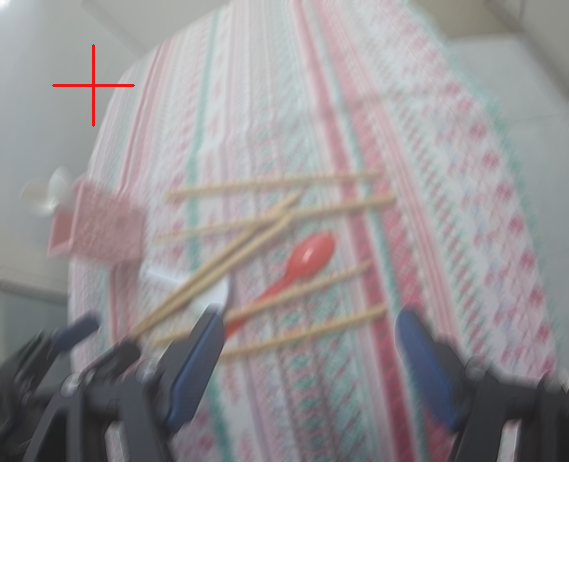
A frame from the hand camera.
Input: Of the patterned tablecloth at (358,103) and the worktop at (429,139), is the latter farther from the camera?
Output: No.
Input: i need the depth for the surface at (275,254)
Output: 249 mm.
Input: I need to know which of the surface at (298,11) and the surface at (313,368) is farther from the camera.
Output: The surface at (298,11).
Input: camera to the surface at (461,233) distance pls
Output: 189 mm.
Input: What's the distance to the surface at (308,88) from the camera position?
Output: 292 mm.
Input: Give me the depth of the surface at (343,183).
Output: 241 mm.
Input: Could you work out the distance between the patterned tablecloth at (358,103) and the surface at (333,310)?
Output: 189 mm.
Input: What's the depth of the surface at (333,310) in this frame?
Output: 216 mm.
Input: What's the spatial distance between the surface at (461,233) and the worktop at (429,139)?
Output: 86 mm.
